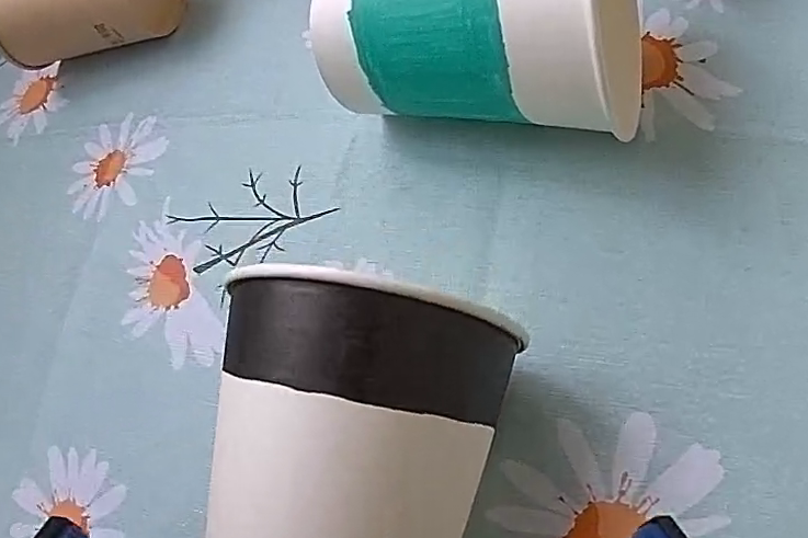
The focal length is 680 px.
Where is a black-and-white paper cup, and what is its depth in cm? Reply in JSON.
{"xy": [363, 388], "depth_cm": 13.1}
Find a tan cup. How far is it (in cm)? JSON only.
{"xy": [53, 2], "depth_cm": 26.6}
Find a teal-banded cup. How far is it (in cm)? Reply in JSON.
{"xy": [503, 22], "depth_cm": 15.7}
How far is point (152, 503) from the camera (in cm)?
21.7
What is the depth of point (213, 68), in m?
0.276
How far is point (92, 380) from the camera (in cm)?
24.5
